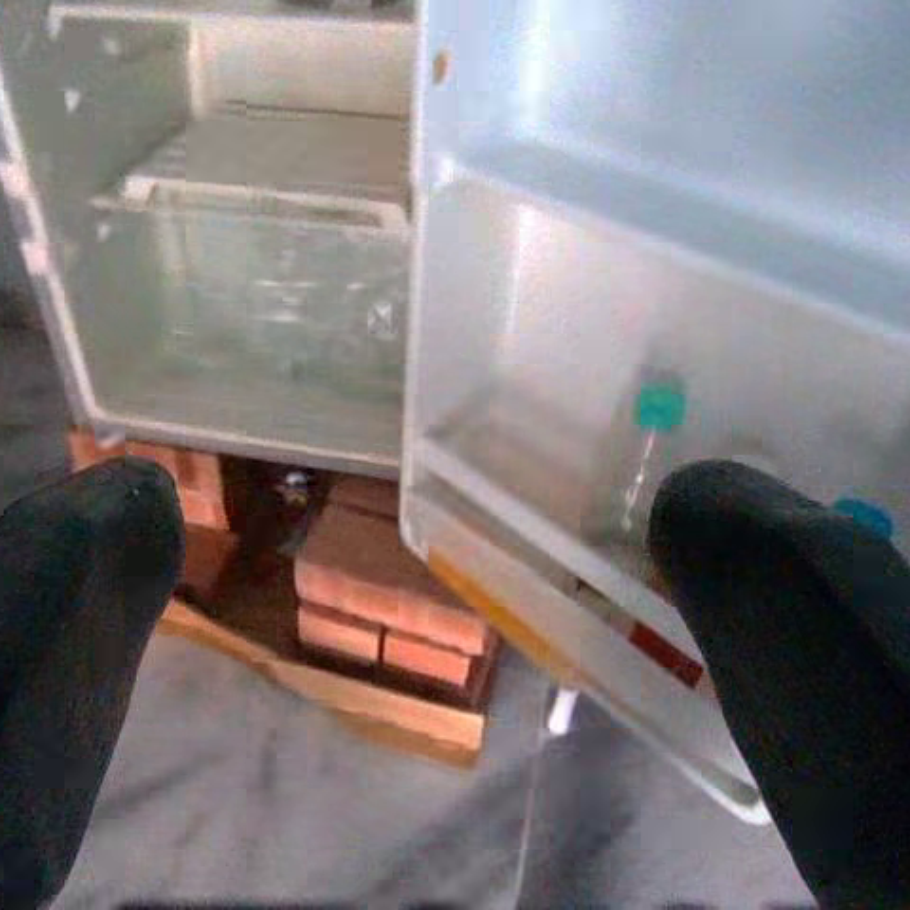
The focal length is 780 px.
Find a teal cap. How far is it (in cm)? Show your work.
Location: (660, 406)
Endpoints: (636, 407), (685, 407)
Size in pixels = 685 − 636 = 49 px
Physical size ≈ 2.8 cm
Depth = focal length × physical size ÷ size in pixels = 780 × 2.8 ÷ 49 = 44.6 cm
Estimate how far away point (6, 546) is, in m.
0.072
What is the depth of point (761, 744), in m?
0.080
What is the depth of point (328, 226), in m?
0.728
